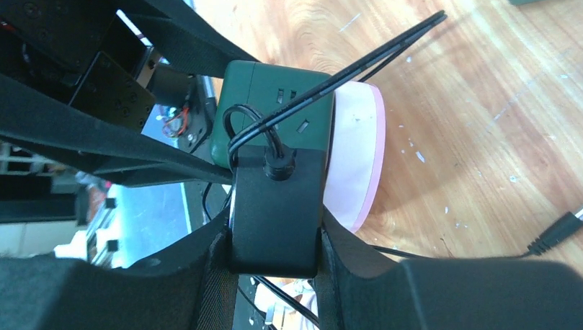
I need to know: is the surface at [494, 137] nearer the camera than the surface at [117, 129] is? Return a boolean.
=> false
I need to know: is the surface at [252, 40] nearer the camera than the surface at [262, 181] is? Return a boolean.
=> false
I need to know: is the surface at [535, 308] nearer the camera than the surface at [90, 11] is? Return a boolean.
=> true
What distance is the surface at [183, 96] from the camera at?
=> 46.0 cm
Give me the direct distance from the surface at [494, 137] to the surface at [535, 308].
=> 17.3 cm
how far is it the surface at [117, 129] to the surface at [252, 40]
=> 27.0 cm
